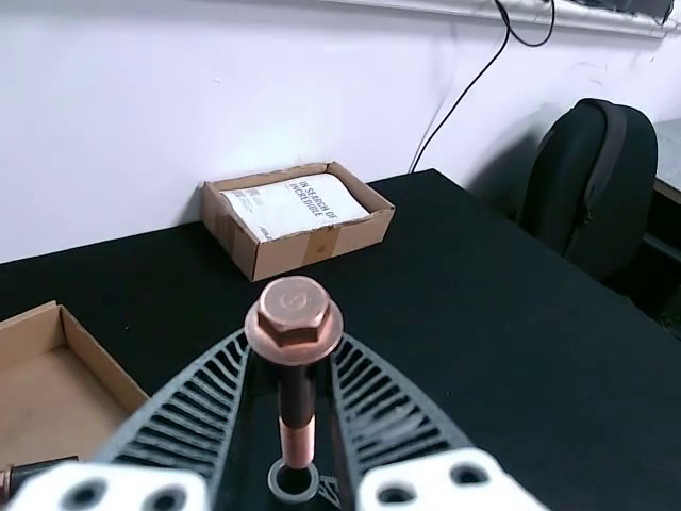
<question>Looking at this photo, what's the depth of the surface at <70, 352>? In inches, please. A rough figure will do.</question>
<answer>Roughly 14 inches.</answer>
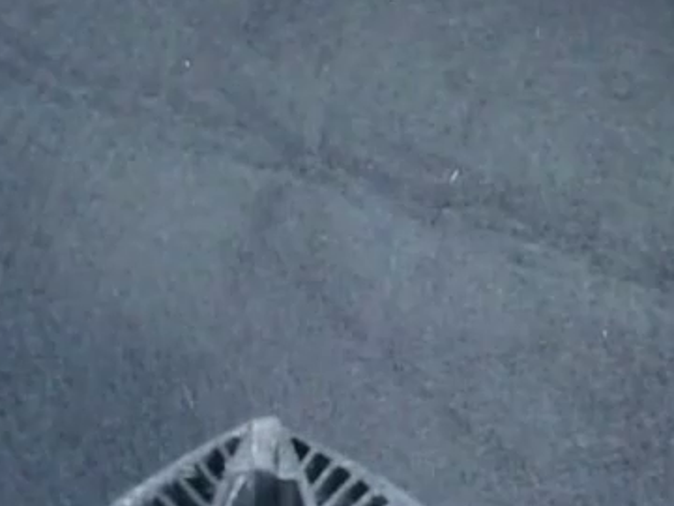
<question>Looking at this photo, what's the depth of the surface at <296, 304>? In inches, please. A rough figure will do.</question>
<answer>Roughly 8 inches.</answer>
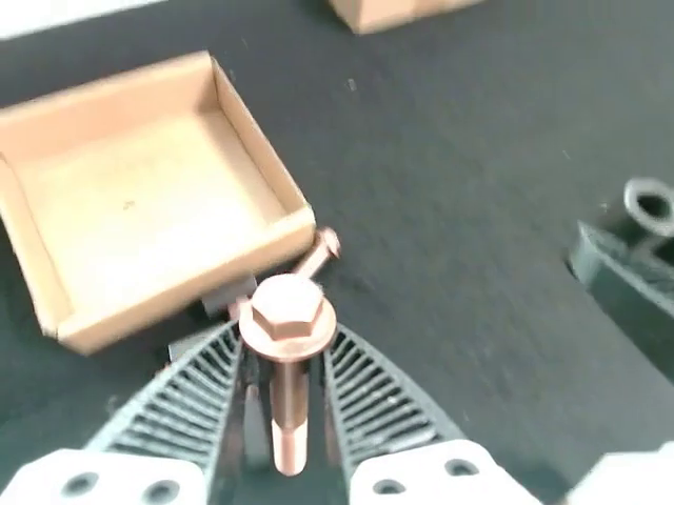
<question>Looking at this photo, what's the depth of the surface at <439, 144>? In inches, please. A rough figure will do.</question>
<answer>Roughly 16 inches.</answer>
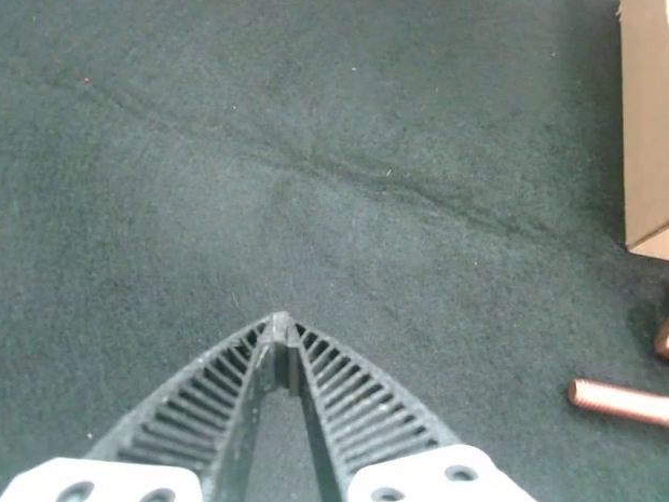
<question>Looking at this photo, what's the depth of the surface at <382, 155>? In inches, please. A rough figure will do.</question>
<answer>Roughly 8 inches.</answer>
